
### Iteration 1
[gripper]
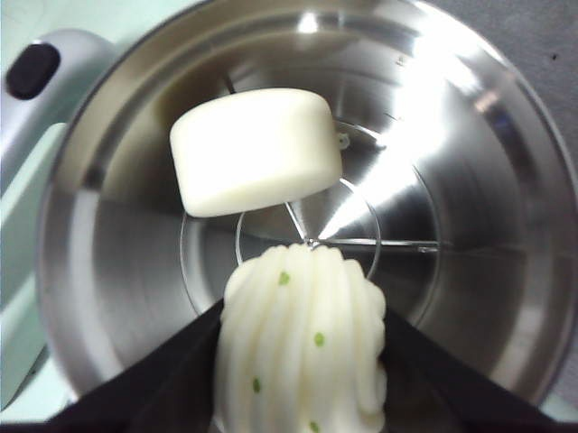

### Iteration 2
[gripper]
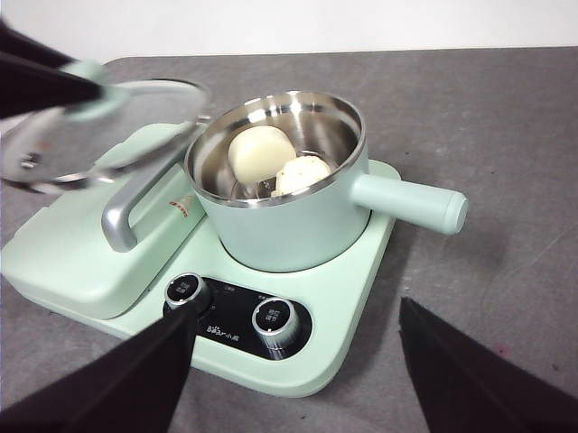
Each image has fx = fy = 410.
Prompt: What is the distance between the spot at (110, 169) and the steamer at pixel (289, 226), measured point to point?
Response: Roughly 5.6 in

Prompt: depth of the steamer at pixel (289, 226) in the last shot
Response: Roughly 12.2 in

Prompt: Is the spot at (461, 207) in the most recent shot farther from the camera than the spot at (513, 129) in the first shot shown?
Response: Yes

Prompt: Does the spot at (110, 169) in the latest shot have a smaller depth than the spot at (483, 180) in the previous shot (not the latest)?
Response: No

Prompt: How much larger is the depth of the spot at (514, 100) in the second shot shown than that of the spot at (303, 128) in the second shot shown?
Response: Roughly 6.0 in

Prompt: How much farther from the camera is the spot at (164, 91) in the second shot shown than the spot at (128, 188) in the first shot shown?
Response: 9.0 in

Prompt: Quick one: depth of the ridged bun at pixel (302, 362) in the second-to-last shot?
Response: Roughly 3.5 in

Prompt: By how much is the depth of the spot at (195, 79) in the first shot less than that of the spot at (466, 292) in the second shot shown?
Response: 8.7 in

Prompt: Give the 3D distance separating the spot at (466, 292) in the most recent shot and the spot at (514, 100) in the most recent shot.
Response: Roughly 12.7 in

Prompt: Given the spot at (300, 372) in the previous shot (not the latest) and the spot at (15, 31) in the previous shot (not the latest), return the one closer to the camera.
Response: The spot at (300, 372) in the previous shot (not the latest)

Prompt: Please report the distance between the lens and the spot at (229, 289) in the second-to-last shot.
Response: Roughly 4.4 in

